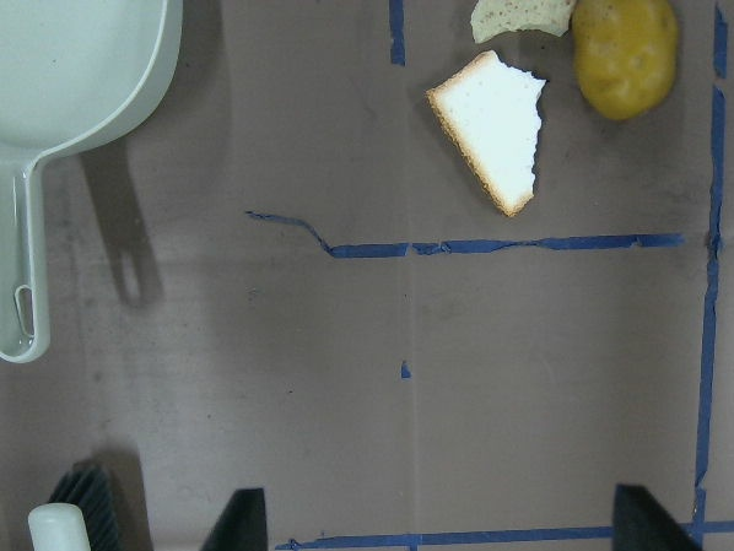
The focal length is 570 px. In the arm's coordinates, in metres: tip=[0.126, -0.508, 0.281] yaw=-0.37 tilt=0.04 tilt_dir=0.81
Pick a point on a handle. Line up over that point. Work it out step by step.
Handle: pixel (22, 246)
Going straight down, the gripper lands at: (406, 339)
Error right in the image ≈ -0.245 m
Error up in the image ≈ 0.078 m
Image right, in the arm's axes = (cos(yaw), sin(yaw)) = (cos(-0.37), sin(-0.37)) = (0.932, -0.362)
Image up, in the arm's axes = (-sin(yaw), cos(yaw)) = (0.362, 0.932)
Move = error right × image right + error up × image up = -0.245 × (0.932, -0.362) + 0.078 × (0.362, 0.932) = (-0.200, 0.161) m
Target = tip + move = (0.126, -0.508) + (-0.200, 0.161) = (-0.074, -0.347) m
Distance to move = √((-0.200)² + 0.161²) = 0.257 m
Lined up before moving (within 0.02 m)? 0.257 ≥ 0.02, so no
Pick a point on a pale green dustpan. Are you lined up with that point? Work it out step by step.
Pale green dustpan: pixel (86, 64)
Going straight down, the gripper lands at: (406, 339)
Error right in the image ≈ -0.228 m
Error up in the image ≈ 0.210 m
Image right, in the arm's axes = (cos(yaw), sin(yaw)) = (cos(-0.37), sin(-0.37)) = (0.932, -0.362)
Image up, in the arm's axes = (-sin(yaw), cos(yaw)) = (0.362, 0.932)
Move = error right × image right + error up × image up = -0.228 × (0.932, -0.362) + 0.210 × (0.362, 0.932) = (-0.136, 0.278) m
Target = tip + move = (0.126, -0.508) + (-0.136, 0.278) = (-0.010, -0.230) m
Distance to move = √((-0.136)² + 0.278²) = 0.309 m
Lined up (within 0.02 m)? 0.309 ≥ 0.02, so no
